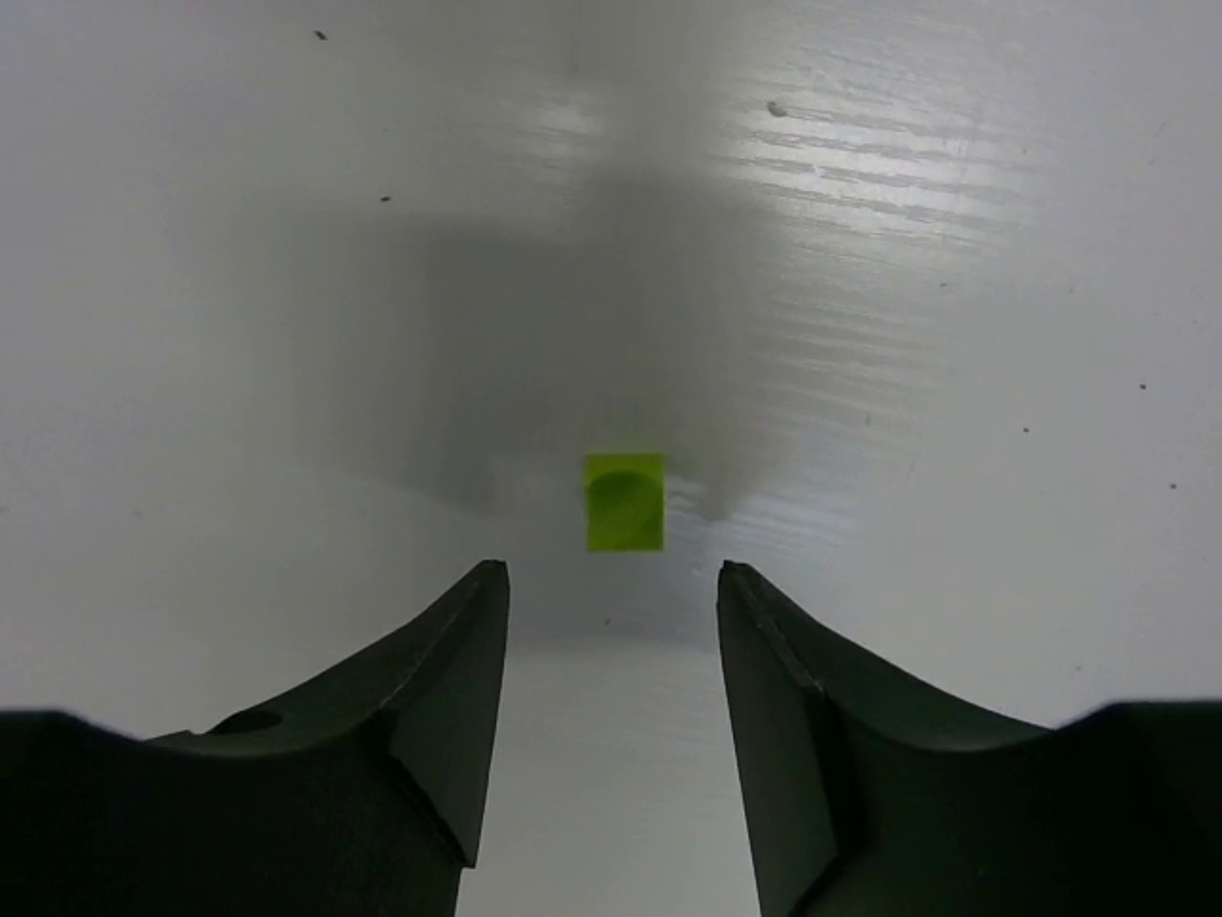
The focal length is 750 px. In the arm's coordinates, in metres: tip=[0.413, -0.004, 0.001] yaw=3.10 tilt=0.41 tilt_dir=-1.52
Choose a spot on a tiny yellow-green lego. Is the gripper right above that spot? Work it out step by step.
Tiny yellow-green lego: at (625, 486)
Where the gripper would land: (613, 546)
Error right in the picture ≈ 0.002 m
Error up in the picture ≈ 0.014 m
Picture right, in the arm's axes = (cos(yaw), sin(yaw)) = (cos(3.10), sin(3.10)) = (-0.999, 0.042)
Picture up, in the arm's axes = (-sin(yaw), cos(yaw)) = (-0.042, -0.999)
Move = error right × picture right + error up × picture up = 0.002 × (-0.999, 0.042) + 0.014 × (-0.042, -0.999) = (-0.003, -0.014) m
New position = tip + move = (0.413, -0.004) + (-0.003, -0.014) = (0.410, -0.018) m
Length of the move = √((-0.003)² + (-0.014)²) = 0.014 m
Lined up (within 0.02 m)? 0.014 < 0.02, so yes
